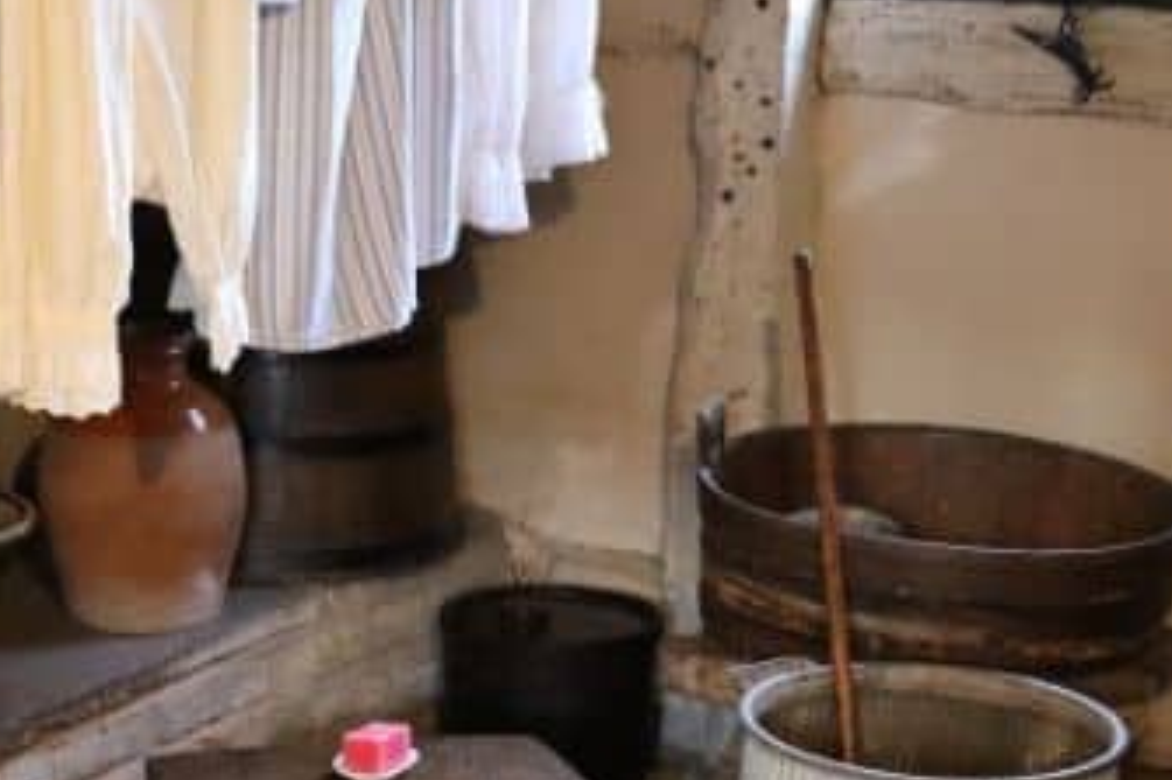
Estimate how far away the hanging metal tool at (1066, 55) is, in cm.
373.0
